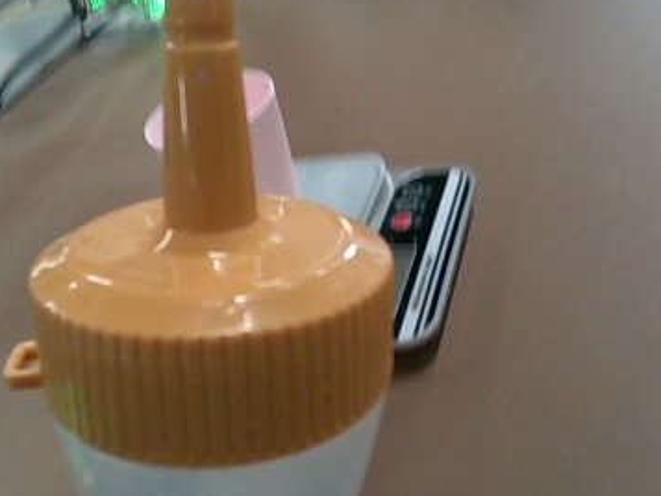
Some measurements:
**Question:** Depth check: is point (556,39) in front of point (608,139) from the camera's point of view?
**Answer:** No

**Question:** distance camera point (117,322)
(Unit: inches)
**Answer:** 3.1

**Question:** Is point (336,191) set back farther from the camera than point (204,121)?
**Answer:** Yes

**Question:** Tell me how far into the scene point (106,311) sits, measured from the camera. (Unit: inches)
**Answer:** 3.2

